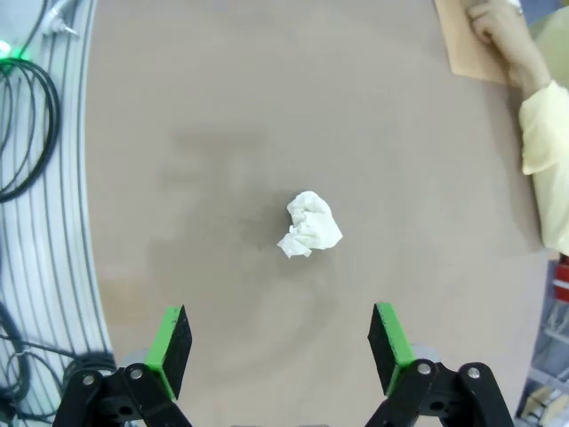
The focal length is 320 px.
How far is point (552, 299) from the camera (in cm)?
164.0
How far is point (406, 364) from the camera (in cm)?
9.5
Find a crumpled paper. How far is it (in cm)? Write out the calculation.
Location: (309, 225)
Edges: (291, 201), (314, 249)
Span in pixels = √((314 − 291)² + (249 − 201)²) = 53 px
Physical span ≈ 4.6 cm
Distance from the camera = focal length × physical span / span in pixels = 320 × 4.6 / 53 = 27.8 cm
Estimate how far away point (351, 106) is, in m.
0.295
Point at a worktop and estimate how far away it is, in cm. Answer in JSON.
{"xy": [221, 108], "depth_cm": 27.2}
